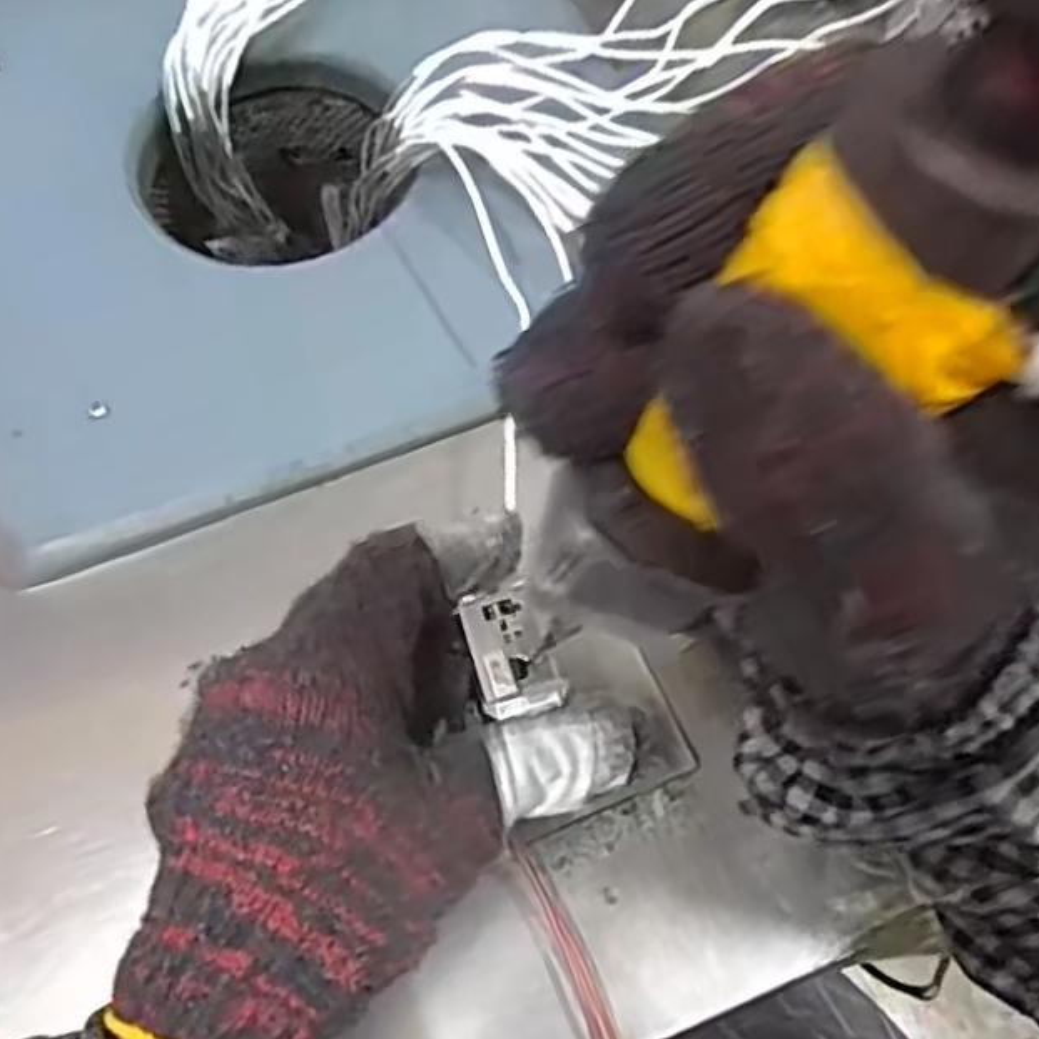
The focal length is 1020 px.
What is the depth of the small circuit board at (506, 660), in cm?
28.4
